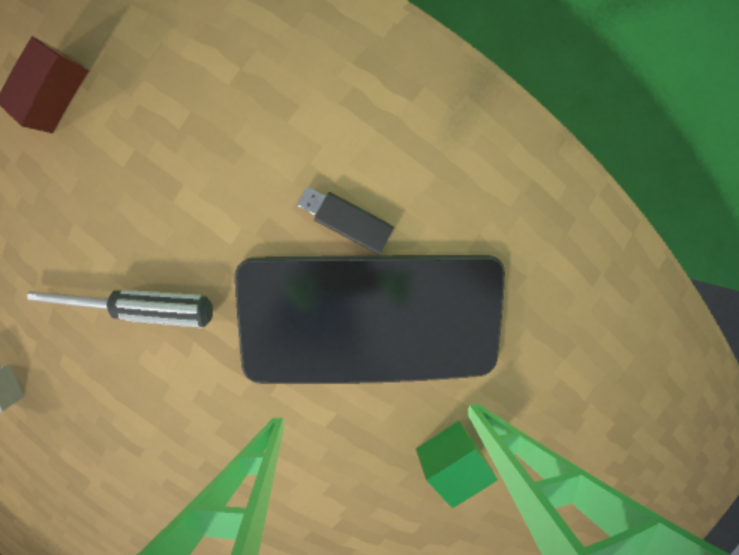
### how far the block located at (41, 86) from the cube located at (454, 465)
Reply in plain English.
Somewhere around 34.3 centimeters.

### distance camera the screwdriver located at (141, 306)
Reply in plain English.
Approximately 19.5 centimeters.

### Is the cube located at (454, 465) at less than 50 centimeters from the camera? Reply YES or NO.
YES

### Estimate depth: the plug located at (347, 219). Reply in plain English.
Approximately 20.7 centimeters.

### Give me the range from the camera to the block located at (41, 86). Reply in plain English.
I'd say 15.0 centimeters.

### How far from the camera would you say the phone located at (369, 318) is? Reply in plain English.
Roughly 21.9 centimeters from the viewpoint.

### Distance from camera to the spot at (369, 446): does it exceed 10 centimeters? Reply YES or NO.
YES

